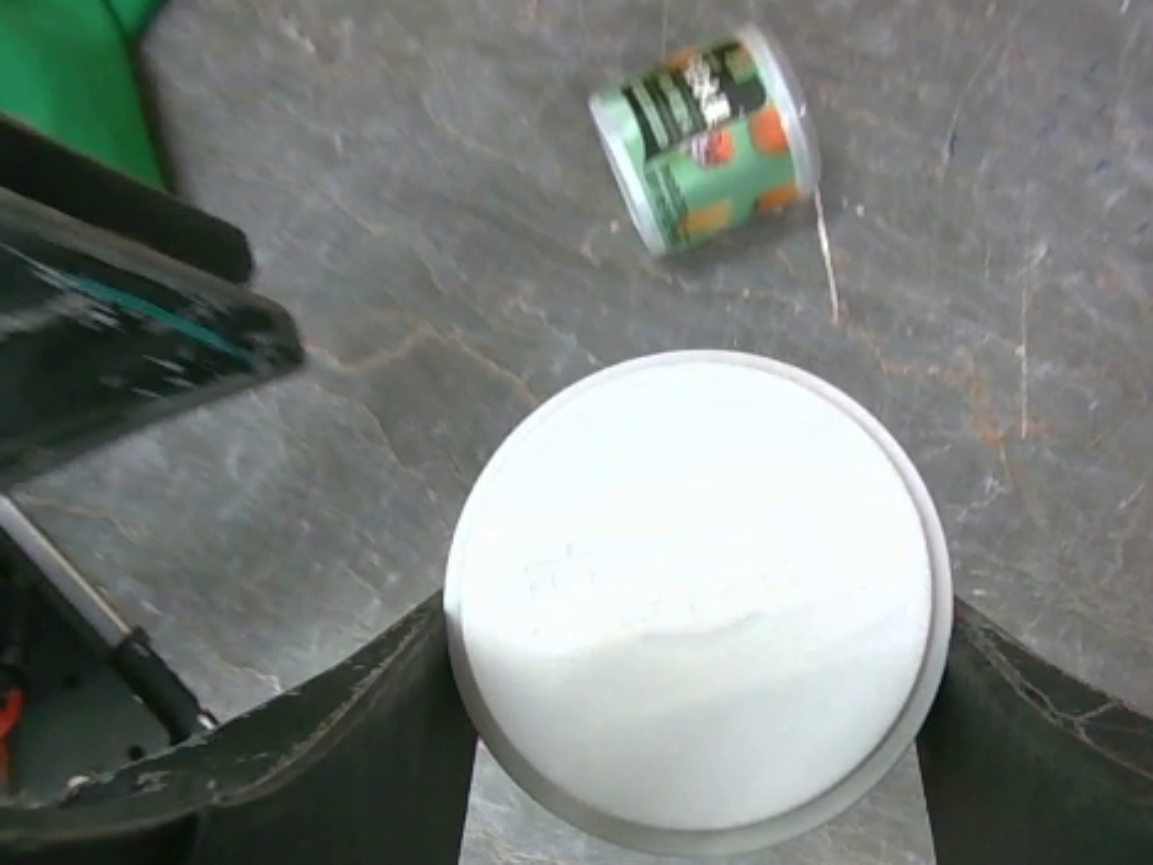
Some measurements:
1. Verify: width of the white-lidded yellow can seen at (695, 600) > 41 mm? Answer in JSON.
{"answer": true}
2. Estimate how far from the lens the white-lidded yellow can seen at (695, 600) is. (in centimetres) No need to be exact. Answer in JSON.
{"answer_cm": 12}
